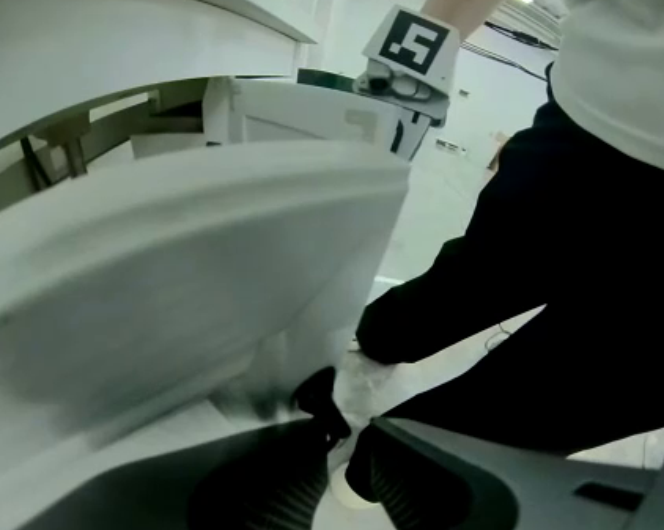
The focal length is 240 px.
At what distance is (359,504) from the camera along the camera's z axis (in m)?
0.392

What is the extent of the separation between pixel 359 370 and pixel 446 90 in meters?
0.697

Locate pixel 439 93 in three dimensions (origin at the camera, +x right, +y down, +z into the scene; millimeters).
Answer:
(106, -183, 210)

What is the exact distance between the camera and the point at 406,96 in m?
0.222

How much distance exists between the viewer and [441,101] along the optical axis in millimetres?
214

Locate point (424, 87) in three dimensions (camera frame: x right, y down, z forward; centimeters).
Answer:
(8.9, -18.7, 21.0)

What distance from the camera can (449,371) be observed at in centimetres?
71.9

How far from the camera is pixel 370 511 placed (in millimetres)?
386

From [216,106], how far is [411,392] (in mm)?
840

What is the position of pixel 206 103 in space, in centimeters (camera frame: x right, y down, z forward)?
(-20.8, -27.3, 34.6)

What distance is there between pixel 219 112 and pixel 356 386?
721mm

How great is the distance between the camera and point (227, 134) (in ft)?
1.216

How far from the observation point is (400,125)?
9.54 inches

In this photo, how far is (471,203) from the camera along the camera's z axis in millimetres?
1801

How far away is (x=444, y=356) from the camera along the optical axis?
2.491 feet
